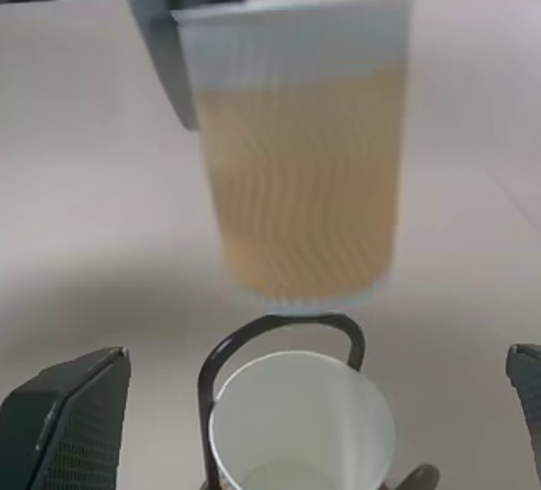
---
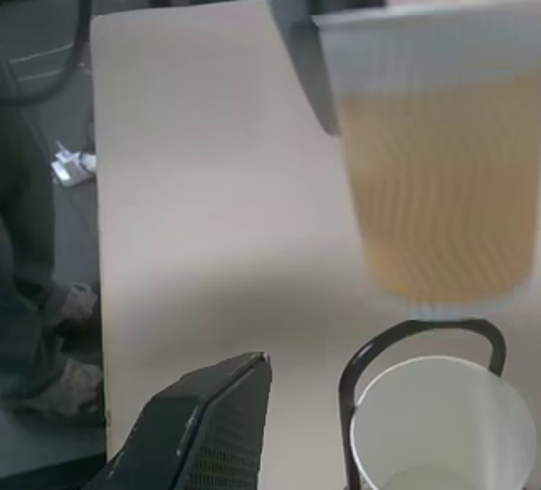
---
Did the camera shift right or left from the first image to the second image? Left
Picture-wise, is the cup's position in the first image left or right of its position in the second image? Left
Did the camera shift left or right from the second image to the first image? Right
